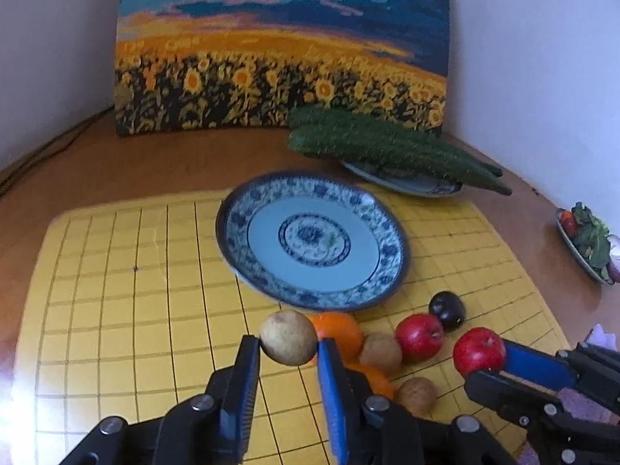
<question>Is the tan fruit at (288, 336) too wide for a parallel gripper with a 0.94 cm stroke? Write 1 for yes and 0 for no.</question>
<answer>1</answer>
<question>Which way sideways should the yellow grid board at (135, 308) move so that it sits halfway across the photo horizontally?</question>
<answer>Right.</answer>
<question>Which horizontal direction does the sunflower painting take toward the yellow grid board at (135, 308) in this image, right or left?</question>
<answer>Left.</answer>
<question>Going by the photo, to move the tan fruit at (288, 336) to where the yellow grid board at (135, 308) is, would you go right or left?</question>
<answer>Left.</answer>
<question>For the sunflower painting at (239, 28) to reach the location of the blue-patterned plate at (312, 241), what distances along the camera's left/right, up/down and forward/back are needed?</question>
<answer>7.8 cm to the right, 27.6 cm down, 5.7 cm back.</answer>
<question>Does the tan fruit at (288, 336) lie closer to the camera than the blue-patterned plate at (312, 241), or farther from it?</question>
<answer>Closer.</answer>
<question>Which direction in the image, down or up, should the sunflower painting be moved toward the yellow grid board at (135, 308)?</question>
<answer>Down.</answer>
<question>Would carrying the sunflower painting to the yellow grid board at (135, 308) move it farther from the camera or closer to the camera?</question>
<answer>Closer.</answer>
